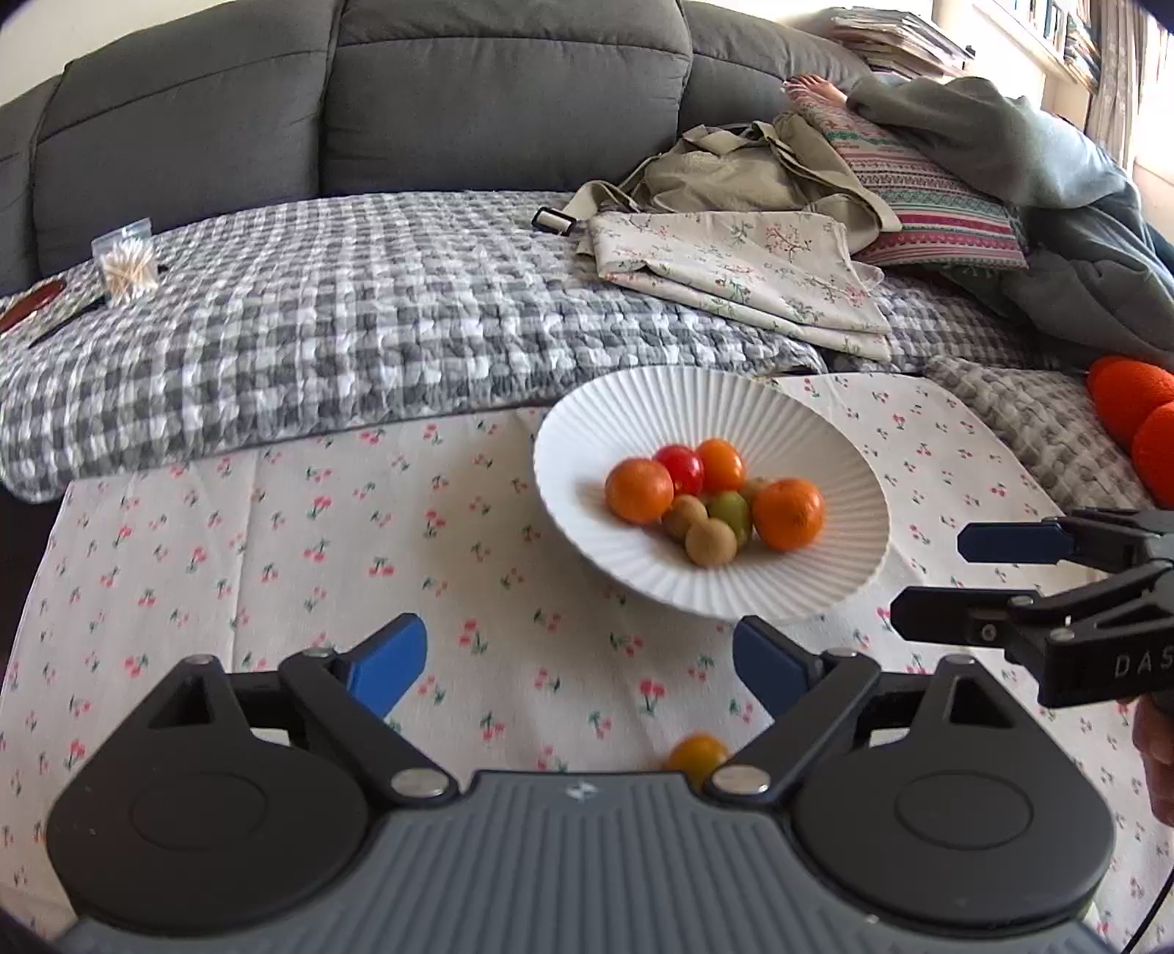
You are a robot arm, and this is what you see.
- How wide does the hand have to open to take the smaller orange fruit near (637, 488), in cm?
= 3.7
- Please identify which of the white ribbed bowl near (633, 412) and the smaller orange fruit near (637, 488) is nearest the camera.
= smaller orange fruit
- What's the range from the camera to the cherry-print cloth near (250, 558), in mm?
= 274
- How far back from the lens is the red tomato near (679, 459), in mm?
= 311
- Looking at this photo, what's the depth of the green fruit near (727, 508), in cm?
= 29.7
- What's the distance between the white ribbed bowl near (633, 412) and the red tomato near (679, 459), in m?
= 0.061
